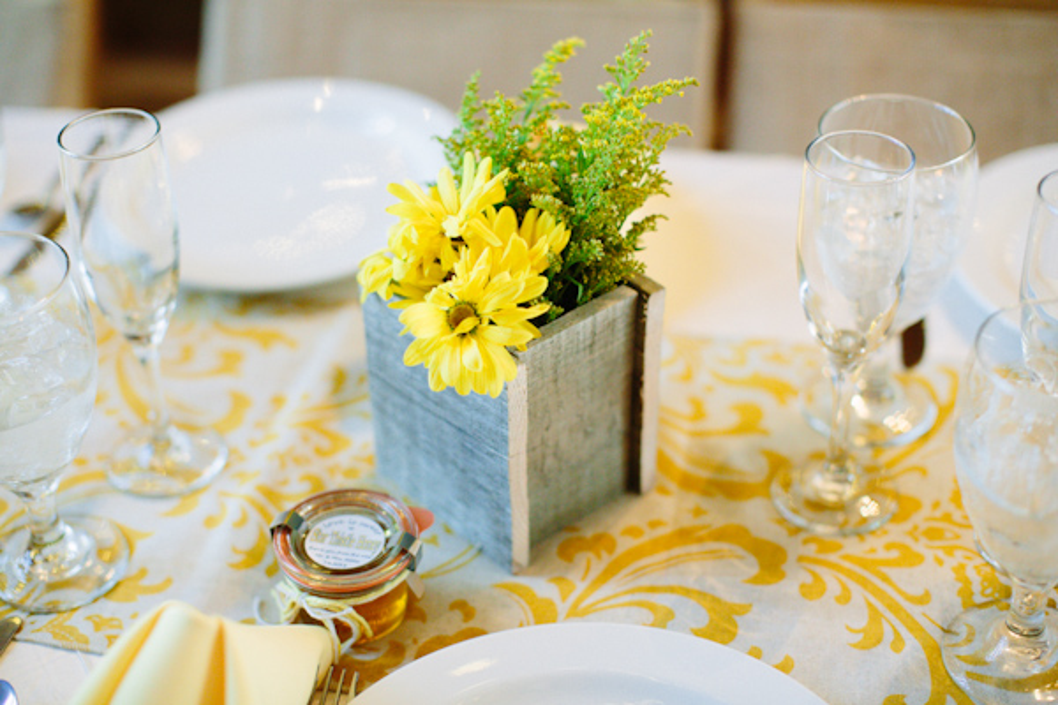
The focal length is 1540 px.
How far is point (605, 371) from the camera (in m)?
0.696
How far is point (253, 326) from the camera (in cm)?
84.6
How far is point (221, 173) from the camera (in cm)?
92.8
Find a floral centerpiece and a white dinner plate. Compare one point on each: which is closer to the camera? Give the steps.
Floral centerpiece: at (522, 314), depth ~ 61.8 cm
White dinner plate: at (293, 178), depth ~ 92.5 cm
Compare the depths: 61.8 < 92.5
Closer: floral centerpiece
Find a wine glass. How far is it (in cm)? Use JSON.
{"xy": [849, 311], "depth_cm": 68.5}
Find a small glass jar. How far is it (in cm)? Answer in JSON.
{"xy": [350, 561], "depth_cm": 64.8}
